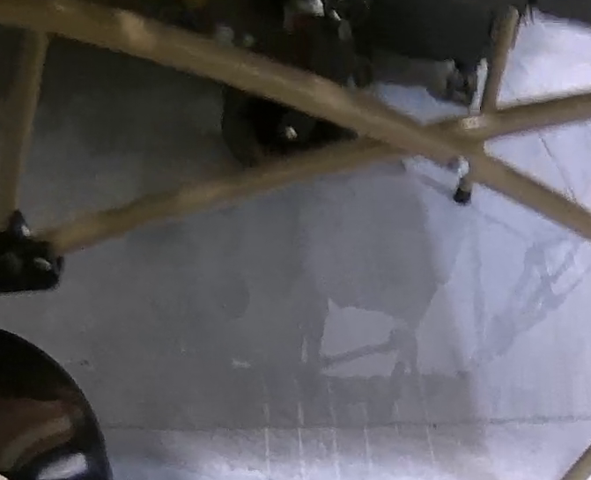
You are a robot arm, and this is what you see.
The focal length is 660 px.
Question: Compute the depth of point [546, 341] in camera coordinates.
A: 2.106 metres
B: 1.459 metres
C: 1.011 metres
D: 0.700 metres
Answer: D

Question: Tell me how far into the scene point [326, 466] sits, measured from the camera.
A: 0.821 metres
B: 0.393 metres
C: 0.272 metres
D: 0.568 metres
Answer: D

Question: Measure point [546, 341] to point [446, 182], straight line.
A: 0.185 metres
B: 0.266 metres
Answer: B

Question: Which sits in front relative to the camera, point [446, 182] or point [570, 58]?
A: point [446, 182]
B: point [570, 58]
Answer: A

